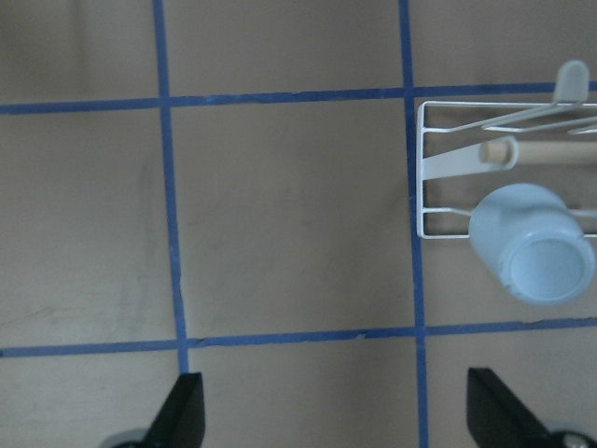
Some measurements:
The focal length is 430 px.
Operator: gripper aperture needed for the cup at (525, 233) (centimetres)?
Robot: 6.1 cm
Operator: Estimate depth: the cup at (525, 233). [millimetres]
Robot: 277 mm
